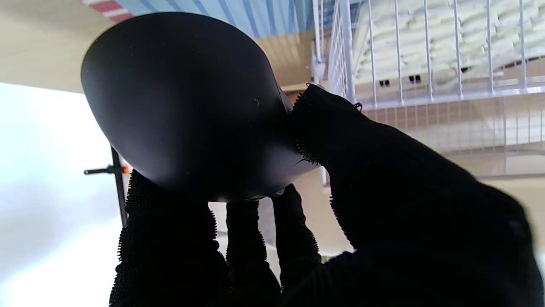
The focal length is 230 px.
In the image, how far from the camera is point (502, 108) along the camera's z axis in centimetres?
44.1

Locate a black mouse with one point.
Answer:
[183, 106]

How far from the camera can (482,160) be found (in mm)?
459

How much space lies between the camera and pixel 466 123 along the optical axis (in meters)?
0.461

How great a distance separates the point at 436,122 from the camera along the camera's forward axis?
475mm

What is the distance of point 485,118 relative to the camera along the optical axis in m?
0.451

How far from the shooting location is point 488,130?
1.482ft

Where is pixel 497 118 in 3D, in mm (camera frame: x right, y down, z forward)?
(451, -70, 445)

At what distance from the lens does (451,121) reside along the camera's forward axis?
468 mm

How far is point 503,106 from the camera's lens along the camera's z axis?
0.442m

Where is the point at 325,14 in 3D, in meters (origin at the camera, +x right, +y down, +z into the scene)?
(0.056, -0.131, 0.217)
